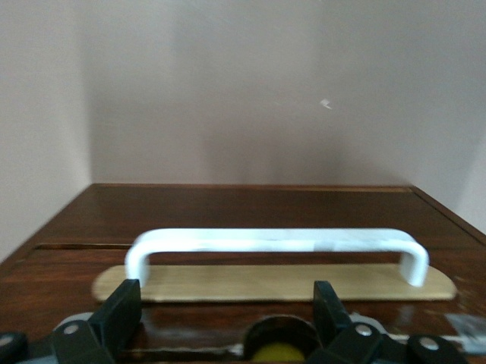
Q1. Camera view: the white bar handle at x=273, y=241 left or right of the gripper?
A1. right

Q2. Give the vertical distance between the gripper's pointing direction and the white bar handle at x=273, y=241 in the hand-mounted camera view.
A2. 3.4 centimeters up

